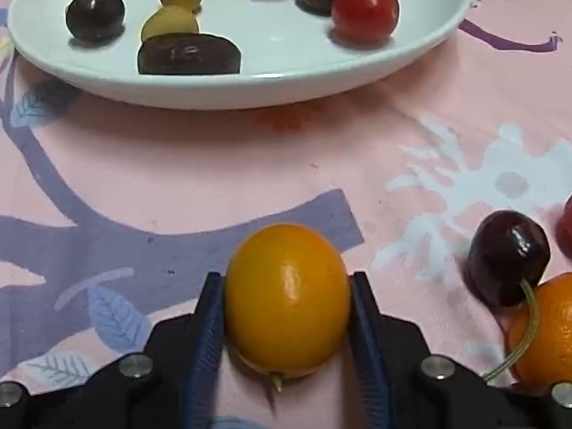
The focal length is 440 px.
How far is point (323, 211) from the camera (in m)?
0.152
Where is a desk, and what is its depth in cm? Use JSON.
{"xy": [170, 177], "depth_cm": 16.0}
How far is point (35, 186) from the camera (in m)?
0.154
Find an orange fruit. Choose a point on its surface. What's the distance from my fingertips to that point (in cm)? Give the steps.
Where the fingertips would meet: pixel (282, 286), depth ≈ 13.1 cm
Orange fruit: pixel (288, 300), depth ≈ 9.8 cm
Forward = object depth - fingertip depth = 9.8 - 13.1 = -3.3 cm
Right of the fingertips ≈ 0.1 cm
Down from the fingertips ≈ -0.5 cm
Total distance = √(forward² + right² + down²) = √((-3.3)² + 0.1² + (-0.5)²) = 3.3 cm
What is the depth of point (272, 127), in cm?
17.8
